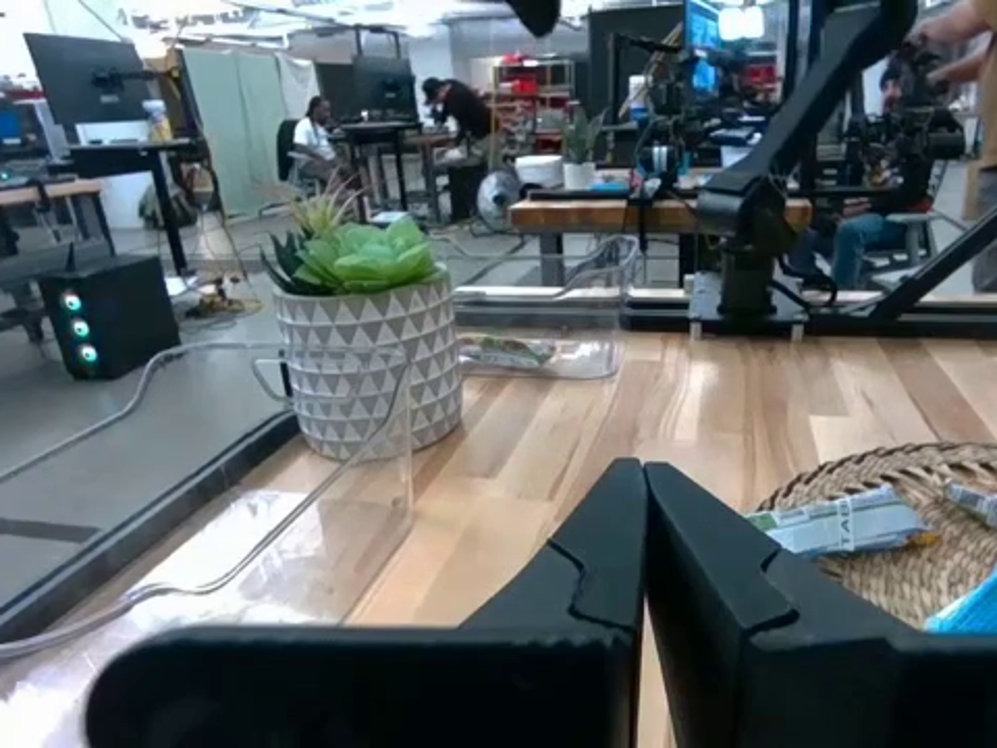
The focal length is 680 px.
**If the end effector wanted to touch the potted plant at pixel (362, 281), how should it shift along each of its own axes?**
0.169 m left; 0.039 m down; 0.362 m forward

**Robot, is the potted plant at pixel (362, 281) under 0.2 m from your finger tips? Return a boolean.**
false

